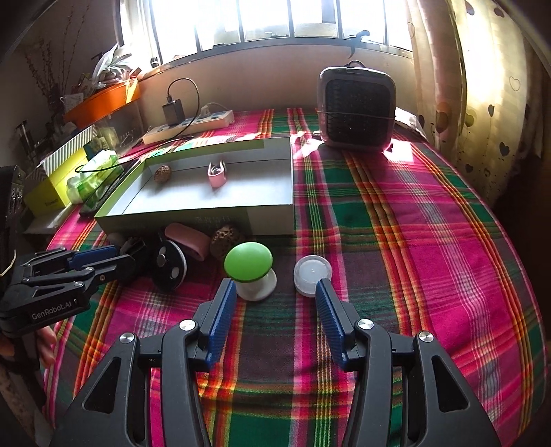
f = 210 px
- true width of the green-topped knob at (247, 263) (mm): 33
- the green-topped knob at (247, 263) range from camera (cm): 14.1
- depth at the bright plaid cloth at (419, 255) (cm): 16.1
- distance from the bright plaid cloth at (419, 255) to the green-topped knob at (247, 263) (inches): 6.0
